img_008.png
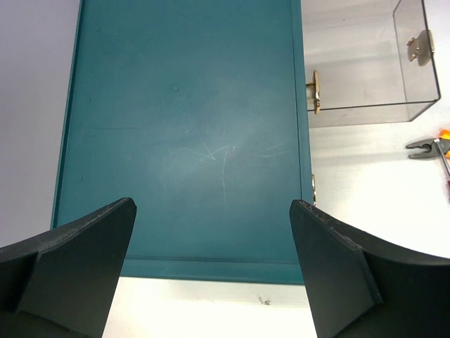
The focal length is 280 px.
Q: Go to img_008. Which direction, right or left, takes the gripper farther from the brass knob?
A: left
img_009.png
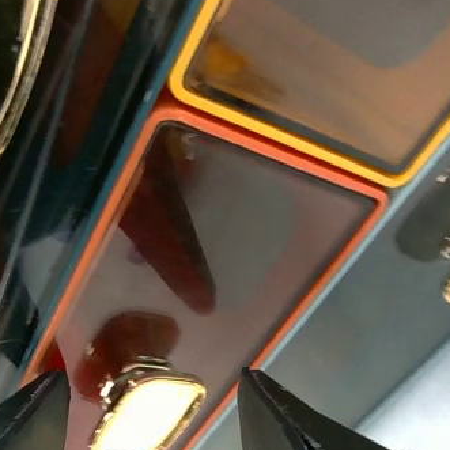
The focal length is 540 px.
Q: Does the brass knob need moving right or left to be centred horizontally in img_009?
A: right
